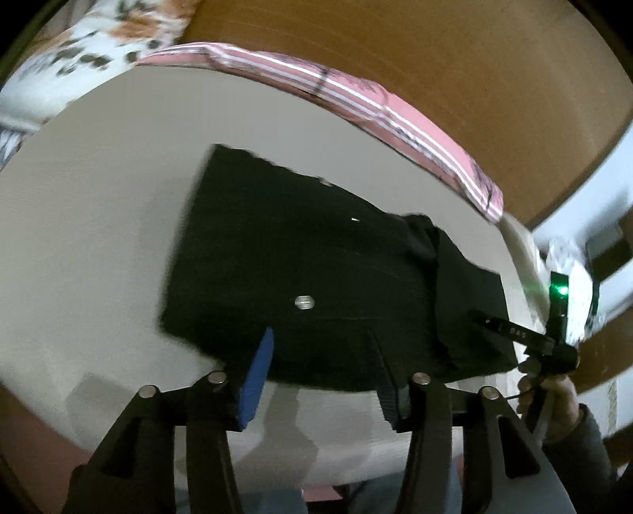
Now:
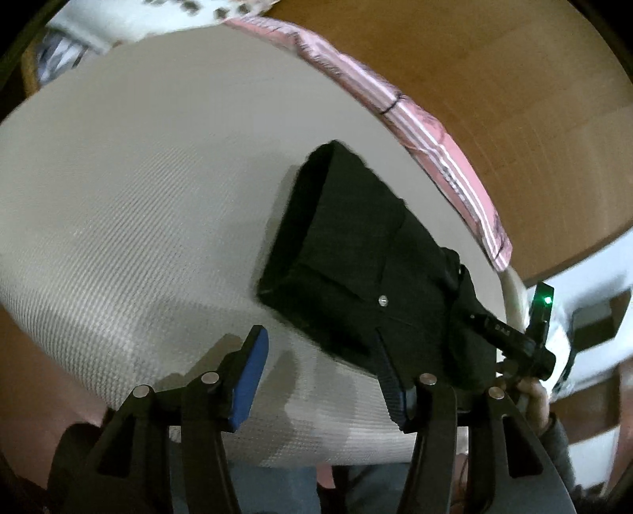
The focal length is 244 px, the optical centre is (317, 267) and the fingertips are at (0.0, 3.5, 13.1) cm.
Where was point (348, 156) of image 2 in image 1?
[230, 153]
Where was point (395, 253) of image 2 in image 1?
[319, 241]
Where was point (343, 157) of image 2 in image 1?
[222, 157]
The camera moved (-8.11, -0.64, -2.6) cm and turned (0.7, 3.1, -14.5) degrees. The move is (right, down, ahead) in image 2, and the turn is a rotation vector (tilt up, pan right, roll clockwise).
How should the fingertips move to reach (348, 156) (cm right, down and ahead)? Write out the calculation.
Same point in image 1: (230, 153)
Lens distortion: too large to triangulate
Estimated depth ~ 18.3 cm
Right of the camera ~ 2.5 cm
Down from the camera ~ -9.0 cm
Offset = (right, down, depth) - fingertips = (2.5, -9.0, 18.3) - (0.0, 3.5, 13.1) = (2.5, -12.5, 5.2) cm
Would the fingertips close on that exact spot? no
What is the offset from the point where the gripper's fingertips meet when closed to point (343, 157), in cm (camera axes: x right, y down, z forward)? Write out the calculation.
Same point in image 1: (222, 157)
Lens distortion: too large to triangulate
Estimated depth ~ 17.8 cm
Right of the camera ~ 2.0 cm
Down from the camera ~ -8.6 cm
Offset = (right, down, depth) - fingertips = (2.0, -8.6, 17.8) - (0.0, 3.5, 13.1) = (2.0, -12.1, 4.7) cm
Would the fingertips close on that exact spot? no
